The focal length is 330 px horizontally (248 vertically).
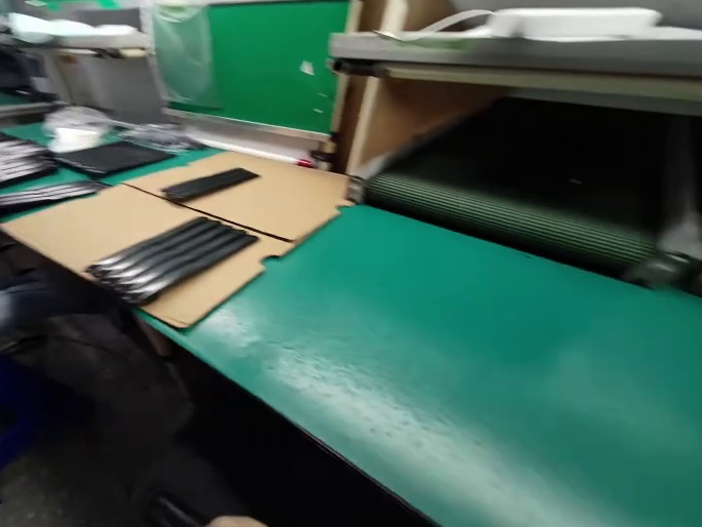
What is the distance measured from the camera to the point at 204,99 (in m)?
0.776

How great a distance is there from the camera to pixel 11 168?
659 millimetres

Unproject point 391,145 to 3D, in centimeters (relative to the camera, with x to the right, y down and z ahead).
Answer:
(8.6, -34.4, 72.7)

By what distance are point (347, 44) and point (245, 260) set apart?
0.456 metres

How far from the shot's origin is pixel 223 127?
84.1 centimetres

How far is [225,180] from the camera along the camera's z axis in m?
0.713

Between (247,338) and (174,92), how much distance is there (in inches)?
37.39

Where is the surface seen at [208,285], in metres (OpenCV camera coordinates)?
(-0.197, 0.042, 0.429)

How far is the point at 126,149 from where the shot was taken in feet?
3.404

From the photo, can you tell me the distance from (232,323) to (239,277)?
90mm

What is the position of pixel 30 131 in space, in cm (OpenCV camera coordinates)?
(-101.8, -56.1, 80.0)

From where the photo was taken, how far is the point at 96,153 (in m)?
0.975

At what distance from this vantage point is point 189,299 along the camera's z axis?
0.402 meters

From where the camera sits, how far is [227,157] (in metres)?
0.825

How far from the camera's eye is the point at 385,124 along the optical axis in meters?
0.692

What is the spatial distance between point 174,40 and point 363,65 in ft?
1.914
